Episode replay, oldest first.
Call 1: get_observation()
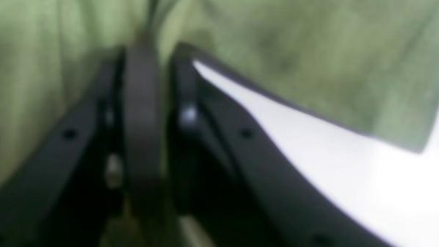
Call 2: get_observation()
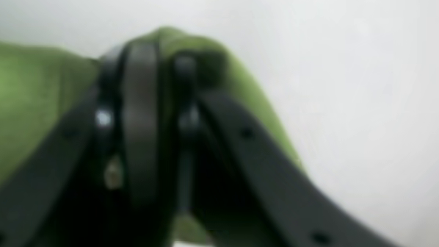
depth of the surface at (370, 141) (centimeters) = 28
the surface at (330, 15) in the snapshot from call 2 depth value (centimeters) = 25
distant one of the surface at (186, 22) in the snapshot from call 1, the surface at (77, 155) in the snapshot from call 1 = surface at (186, 22) in the snapshot from call 1
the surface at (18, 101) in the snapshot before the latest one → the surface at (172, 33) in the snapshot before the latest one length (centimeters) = 5
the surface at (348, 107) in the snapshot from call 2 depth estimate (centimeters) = 27
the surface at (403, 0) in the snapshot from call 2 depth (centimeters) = 26
